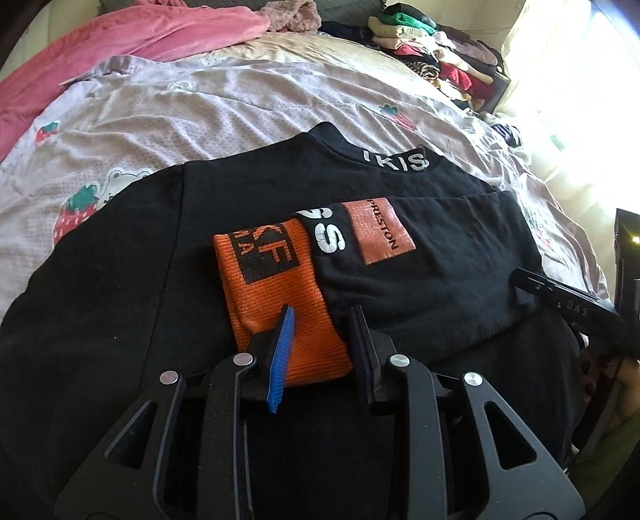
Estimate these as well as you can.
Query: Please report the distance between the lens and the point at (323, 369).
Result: 0.101 m.
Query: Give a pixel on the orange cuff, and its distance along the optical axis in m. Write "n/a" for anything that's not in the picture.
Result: (276, 296), 0.116 m
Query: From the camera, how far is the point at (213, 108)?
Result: 0.202 m.
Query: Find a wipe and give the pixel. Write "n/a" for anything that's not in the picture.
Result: n/a
